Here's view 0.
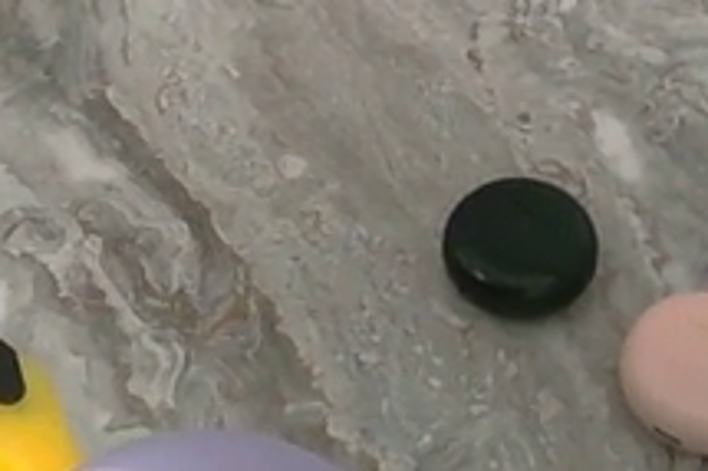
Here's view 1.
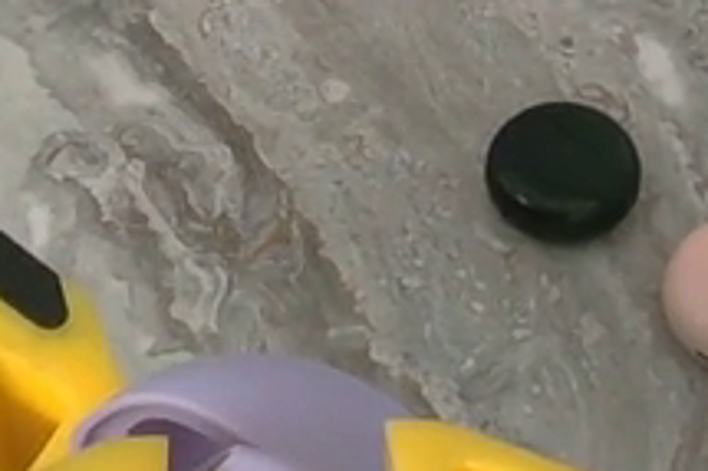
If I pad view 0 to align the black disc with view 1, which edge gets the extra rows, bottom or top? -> Bottom
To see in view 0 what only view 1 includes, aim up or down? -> Down
